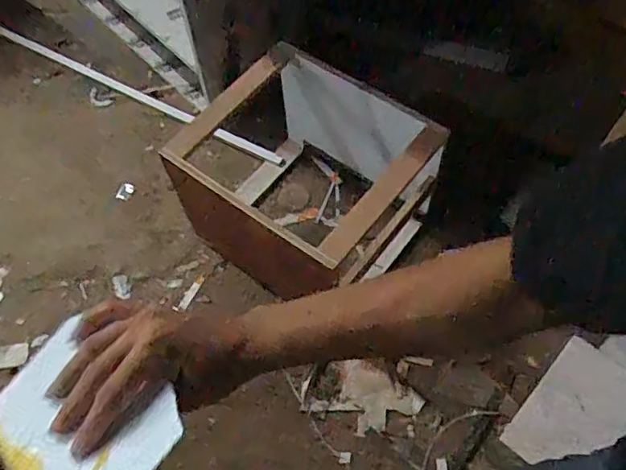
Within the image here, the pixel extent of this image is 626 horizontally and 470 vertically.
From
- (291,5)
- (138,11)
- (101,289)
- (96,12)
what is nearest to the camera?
(291,5)

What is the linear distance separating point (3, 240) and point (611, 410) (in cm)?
151.5

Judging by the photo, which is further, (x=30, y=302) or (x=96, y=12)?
(x=96, y=12)

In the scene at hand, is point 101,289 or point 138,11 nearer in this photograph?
point 101,289

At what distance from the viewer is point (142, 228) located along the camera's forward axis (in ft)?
4.943

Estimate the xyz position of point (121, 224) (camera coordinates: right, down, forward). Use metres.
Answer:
(-0.513, -0.027, 1.539)

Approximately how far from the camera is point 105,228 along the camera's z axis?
1.515 metres

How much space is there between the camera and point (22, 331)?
1.392 meters

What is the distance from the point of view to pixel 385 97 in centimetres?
121.5

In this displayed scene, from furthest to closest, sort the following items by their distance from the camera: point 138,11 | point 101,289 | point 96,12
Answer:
1. point 96,12
2. point 138,11
3. point 101,289

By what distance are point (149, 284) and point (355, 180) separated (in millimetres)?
602

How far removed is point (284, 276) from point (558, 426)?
2.248 ft

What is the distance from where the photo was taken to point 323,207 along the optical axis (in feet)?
5.041

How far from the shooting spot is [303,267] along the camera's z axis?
1.350m

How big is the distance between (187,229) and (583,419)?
3.325 feet

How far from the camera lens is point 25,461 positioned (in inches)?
15.22

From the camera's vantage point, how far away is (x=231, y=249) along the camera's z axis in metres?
1.430

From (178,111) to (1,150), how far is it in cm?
56.8

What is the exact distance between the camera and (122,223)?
1.546m

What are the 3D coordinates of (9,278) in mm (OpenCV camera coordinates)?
(-776, 110, 1470)

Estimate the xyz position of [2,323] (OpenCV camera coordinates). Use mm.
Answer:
(-760, 217, 1408)

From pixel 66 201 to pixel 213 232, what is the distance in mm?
434

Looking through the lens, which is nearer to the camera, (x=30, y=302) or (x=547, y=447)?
(x=547, y=447)
